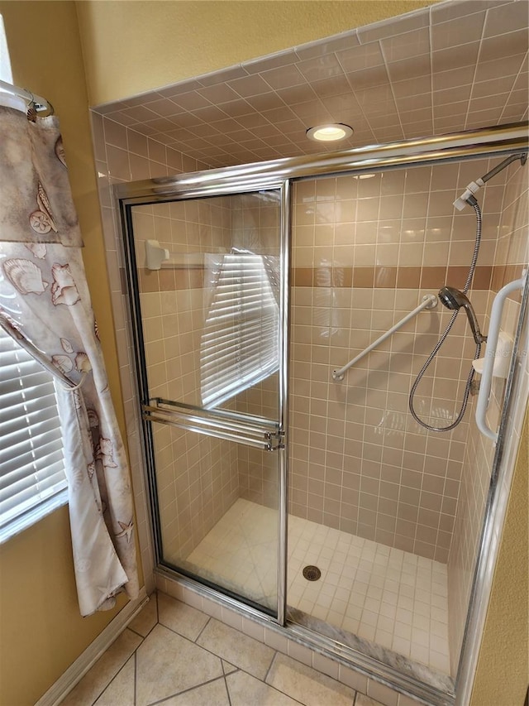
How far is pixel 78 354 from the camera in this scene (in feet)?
3.80

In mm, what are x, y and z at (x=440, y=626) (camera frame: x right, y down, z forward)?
(814, 1264, 1574)

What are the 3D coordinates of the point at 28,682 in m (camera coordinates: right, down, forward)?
(-0.82, 1.14, 1.18)

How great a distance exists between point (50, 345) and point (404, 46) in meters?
1.31

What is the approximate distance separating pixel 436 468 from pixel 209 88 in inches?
77.6

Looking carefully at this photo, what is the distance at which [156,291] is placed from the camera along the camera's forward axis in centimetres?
154

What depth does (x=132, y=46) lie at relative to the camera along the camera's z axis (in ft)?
3.50

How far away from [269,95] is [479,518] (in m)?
1.60

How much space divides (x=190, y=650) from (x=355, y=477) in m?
1.18

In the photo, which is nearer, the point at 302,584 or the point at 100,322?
the point at 100,322

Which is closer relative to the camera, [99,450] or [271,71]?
[271,71]

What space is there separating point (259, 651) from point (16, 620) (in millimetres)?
961

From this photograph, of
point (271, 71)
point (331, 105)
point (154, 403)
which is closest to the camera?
point (271, 71)

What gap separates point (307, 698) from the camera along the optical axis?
4.26ft

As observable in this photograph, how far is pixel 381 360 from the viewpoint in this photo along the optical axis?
185 centimetres

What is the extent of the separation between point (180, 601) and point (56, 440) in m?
1.08

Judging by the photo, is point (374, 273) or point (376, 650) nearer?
point (376, 650)

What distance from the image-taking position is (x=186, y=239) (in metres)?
1.56

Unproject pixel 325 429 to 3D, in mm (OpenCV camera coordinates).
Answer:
(369, 462, 2062)

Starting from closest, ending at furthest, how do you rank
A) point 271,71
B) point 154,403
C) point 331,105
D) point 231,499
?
1. point 271,71
2. point 331,105
3. point 154,403
4. point 231,499

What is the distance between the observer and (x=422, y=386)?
1.77m

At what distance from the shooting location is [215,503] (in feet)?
6.29

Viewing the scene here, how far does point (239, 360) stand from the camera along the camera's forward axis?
168 centimetres
